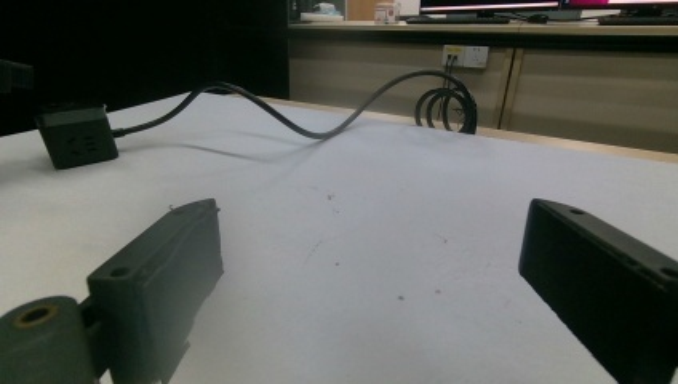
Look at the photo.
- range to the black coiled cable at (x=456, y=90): 45 cm
